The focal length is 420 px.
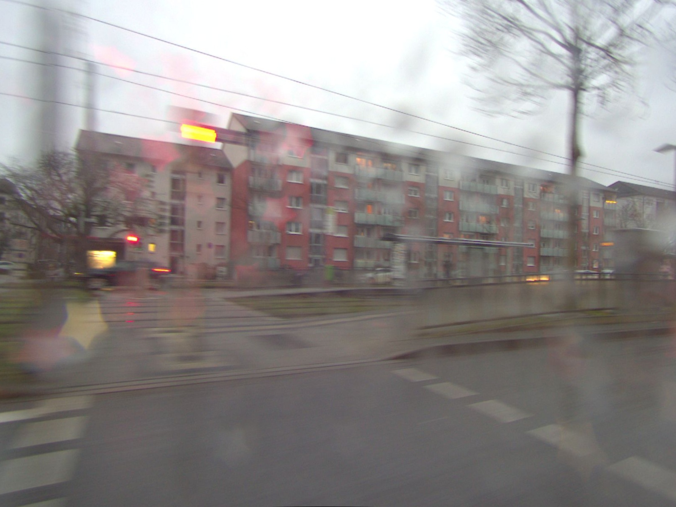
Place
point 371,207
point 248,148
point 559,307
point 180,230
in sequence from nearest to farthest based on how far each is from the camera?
point 248,148
point 559,307
point 180,230
point 371,207

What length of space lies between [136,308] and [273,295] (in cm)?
606

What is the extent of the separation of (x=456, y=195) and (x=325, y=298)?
44.8 metres

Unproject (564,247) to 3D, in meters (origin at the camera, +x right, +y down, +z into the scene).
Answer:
(5.70, -0.15, 10.70)

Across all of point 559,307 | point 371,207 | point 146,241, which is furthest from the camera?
point 371,207

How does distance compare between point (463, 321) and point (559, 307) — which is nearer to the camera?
point (463, 321)

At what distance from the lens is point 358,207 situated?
4934 cm

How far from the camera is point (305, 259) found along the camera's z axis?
44893mm

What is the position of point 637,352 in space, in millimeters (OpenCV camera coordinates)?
(5172, 1653, 7339)

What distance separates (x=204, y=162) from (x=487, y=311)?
613 cm

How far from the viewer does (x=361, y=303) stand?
12.9m

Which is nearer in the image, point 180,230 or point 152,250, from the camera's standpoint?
point 152,250

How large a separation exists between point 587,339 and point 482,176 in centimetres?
5508

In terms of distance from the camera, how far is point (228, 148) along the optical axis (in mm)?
6001

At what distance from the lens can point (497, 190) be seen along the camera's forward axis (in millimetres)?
59192

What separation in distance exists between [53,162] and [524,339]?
7.95m

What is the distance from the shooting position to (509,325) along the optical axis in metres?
8.40

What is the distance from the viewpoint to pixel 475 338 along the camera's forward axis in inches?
291

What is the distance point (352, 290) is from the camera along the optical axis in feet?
57.9

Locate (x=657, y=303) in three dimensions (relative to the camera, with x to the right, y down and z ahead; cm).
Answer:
(858, 130, 1146)

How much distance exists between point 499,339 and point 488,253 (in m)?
19.5

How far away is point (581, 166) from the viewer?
34.9 ft

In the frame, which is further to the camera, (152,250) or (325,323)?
(152,250)
